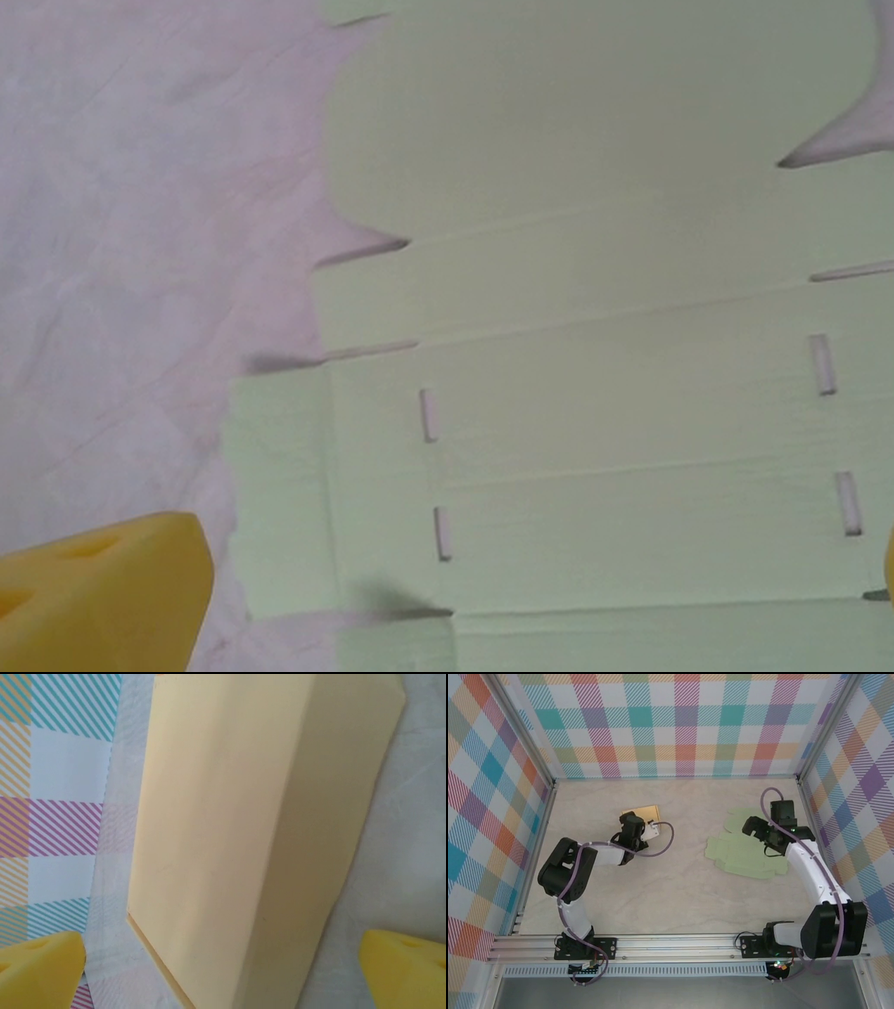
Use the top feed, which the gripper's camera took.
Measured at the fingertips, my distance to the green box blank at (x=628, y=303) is 15.9cm.
